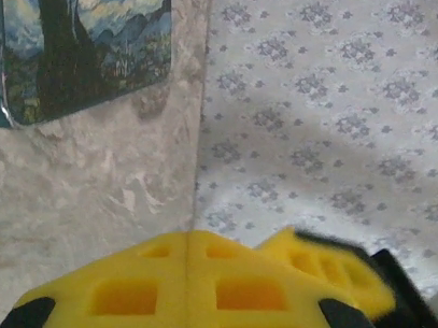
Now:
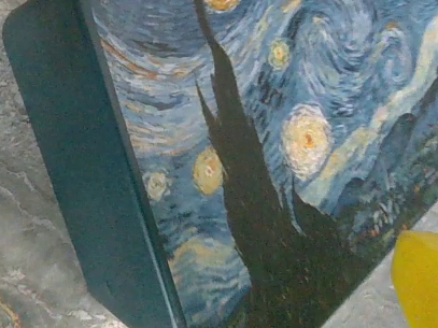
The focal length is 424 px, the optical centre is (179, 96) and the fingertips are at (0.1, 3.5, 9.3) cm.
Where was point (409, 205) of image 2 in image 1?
[136, 73]
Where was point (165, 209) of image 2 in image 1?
out of view
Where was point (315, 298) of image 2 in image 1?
[78, 88]
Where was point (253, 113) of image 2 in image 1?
out of view
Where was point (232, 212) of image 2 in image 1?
out of view
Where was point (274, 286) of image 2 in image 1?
[56, 62]
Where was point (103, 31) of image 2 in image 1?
out of view
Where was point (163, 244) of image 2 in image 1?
out of view
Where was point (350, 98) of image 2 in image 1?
out of view
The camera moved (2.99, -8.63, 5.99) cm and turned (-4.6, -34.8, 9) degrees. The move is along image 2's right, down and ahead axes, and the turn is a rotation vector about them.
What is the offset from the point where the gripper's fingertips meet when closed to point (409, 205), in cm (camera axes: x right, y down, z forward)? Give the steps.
In image 1: (136, 73)
Lens distortion: small
With the camera's turn undone = (136, 73) rotated by (4.6, 34.8, -9) degrees = (407, 17)
Disparity in y = 17 - 205 = -188 px
Pixels from centre = 17 - 96 = -79 px
Depth = (focal length * move down - pixels from centre * move ahead) / disparity = (424 * (-8.63) - (-79) * 5.99) / (-188) = (-3659.12 - (-473.21)) / (-188) = -3185.91 / (-188) = 16.9 cm
Right of the camera: about 9.2 cm
Down from the camera: about 4.5 cm
From the fingertips = (right, down, depth) - fingertips = (9.2, 4.5, 16.9) - (0.1, 3.5, 9.3) = (9.1, 1.0, 7.6) cm
Would closing now pinch that exact spot? no
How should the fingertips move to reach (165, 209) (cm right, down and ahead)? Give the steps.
In image 1: out of view, so can't triangulate
Depth by eye: about 10.0 cm
Right of the camera = (x - centre x) * depth / focal length = (165 - 179) * 10.0 / 424 = -0.3 cm
Down from the camera = (y - centre y) * depth / focal length = (209 - 96) * 10.0 / 424 = 2.7 cm
From the fingertips = (right, down, depth) - fingertips = (-0.3, 2.7, 10.0) - (0.1, 3.5, 9.3) = (-0.4, -0.8, 0.7) cm
Would closing now pinch that exact spot? maybe
